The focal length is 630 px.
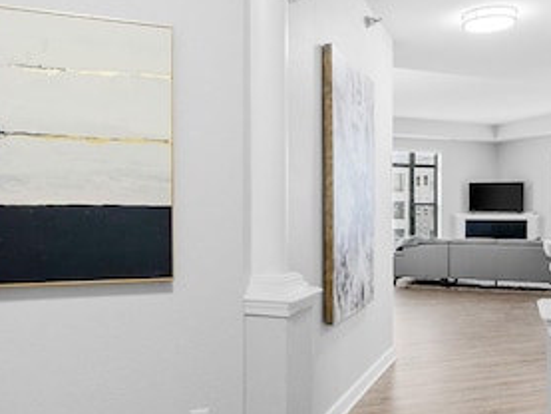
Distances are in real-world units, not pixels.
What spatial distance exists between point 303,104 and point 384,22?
7.11ft

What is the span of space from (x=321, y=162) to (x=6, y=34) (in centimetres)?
179

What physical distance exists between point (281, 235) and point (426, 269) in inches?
301

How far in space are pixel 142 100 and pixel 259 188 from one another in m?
0.53

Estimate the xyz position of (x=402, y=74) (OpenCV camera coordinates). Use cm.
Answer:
(141, -147, 707)

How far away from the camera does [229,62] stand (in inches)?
92.7

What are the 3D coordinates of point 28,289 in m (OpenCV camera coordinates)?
(-0.81, 0.27, 2.07)

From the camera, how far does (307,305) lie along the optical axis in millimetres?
2490

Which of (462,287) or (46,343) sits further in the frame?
(462,287)

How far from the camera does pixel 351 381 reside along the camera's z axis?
12.6ft

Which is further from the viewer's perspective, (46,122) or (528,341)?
(528,341)

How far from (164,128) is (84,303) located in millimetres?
661

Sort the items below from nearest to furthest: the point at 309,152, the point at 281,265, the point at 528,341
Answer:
1. the point at 281,265
2. the point at 309,152
3. the point at 528,341

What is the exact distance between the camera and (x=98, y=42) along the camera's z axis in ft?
6.97

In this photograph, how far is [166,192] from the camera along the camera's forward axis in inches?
87.9

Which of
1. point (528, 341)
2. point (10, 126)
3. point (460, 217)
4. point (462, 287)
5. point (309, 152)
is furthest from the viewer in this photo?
point (460, 217)

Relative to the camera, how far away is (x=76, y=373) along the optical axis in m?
2.14

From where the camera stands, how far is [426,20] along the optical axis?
4949mm

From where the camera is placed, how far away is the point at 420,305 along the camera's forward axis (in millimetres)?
7867

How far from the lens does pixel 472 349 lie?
5.37 m

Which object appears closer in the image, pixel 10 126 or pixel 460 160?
pixel 10 126

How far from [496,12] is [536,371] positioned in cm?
263

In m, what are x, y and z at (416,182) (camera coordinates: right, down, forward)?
(2.65, -0.47, 11.97)
